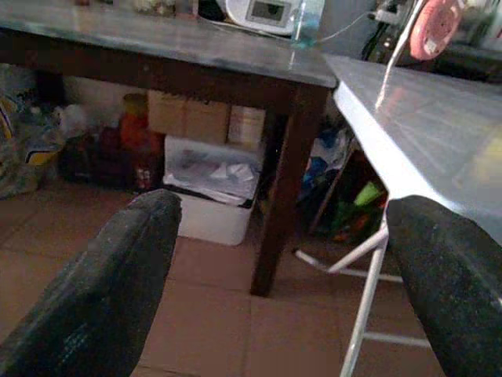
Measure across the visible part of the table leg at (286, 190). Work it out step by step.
Actual size ≈ 6.5 cm
Edge pixels: (273, 187), (298, 193)
Size in the image = √((298 − 273)² + (193 − 187)²) = 26 px
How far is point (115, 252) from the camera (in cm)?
6.5
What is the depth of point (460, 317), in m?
0.067
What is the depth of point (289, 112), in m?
0.673
